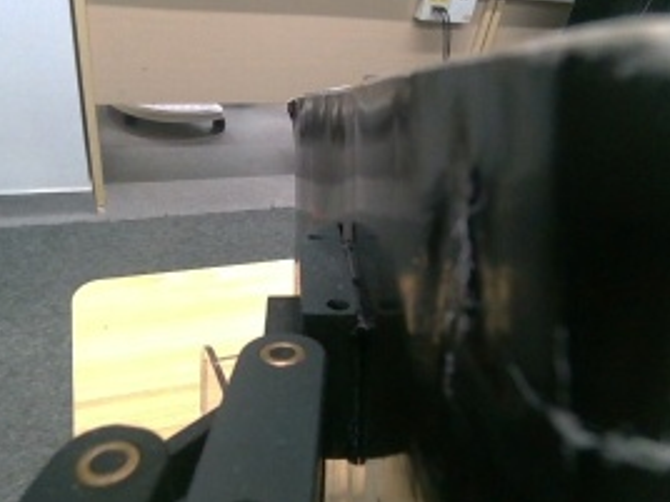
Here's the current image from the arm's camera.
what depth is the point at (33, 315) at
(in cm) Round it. The point at (33, 315) sits 120 centimetres from the camera.
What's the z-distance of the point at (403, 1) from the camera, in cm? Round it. The range from the camera to the point at (403, 1) is 153 centimetres.
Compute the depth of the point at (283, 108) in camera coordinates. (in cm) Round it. The point at (283, 108) has a depth from the camera of 233 centimetres.
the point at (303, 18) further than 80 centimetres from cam yes
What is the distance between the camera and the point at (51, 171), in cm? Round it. The estimated depth of the point at (51, 171) from the camera is 145 centimetres.
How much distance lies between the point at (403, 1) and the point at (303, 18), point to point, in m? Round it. The Euclidean distance from the point at (403, 1) to the point at (303, 18) measures 0.30 metres.
